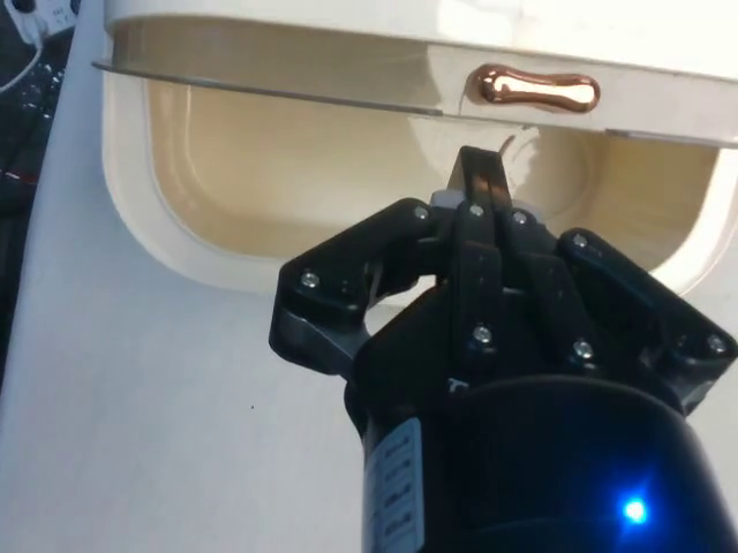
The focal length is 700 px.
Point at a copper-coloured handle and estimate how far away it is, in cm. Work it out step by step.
Position in the image: (496, 83)
Endpoints: (471, 81), (599, 95)
Apparent span = √((599 - 471)² + (95 - 81)²) = 129 px
True span ≈ 4.7 cm
Depth = focal length · true span / apparent span = 700 · 4.7 / 129 = 25.5 cm
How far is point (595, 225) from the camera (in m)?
0.495
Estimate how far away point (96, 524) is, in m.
0.558
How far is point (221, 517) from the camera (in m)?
0.566
